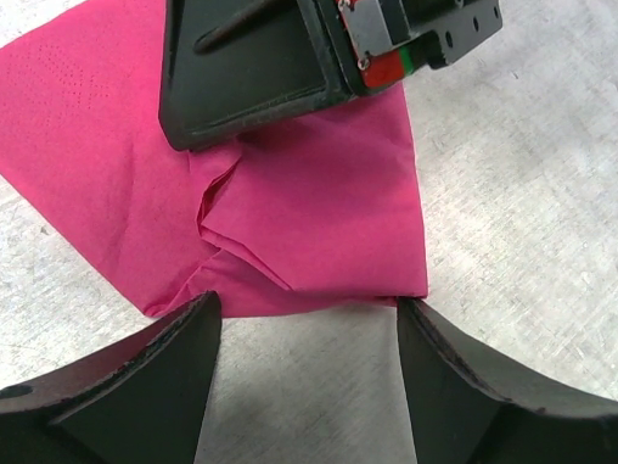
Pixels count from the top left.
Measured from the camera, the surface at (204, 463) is 0.141 m away.
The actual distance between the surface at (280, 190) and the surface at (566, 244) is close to 0.117 m.
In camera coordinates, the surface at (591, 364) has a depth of 0.172 m.
